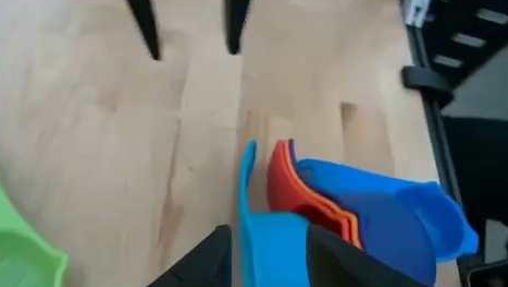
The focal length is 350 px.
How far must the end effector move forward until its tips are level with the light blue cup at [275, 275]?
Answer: ~5.0cm
